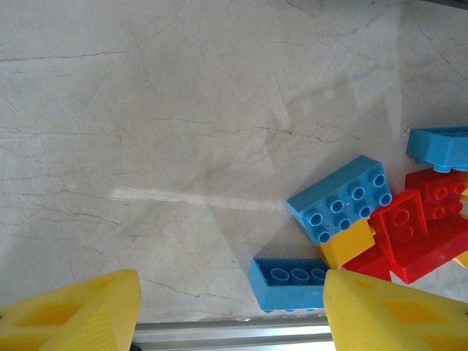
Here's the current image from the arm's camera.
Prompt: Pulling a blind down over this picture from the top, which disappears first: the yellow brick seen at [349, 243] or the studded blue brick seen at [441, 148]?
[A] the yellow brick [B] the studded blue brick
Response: [B]

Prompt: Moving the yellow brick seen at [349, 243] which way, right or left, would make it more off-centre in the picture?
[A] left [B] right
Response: [B]

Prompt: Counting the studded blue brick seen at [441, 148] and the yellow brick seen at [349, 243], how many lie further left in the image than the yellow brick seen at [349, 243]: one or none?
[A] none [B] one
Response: [A]

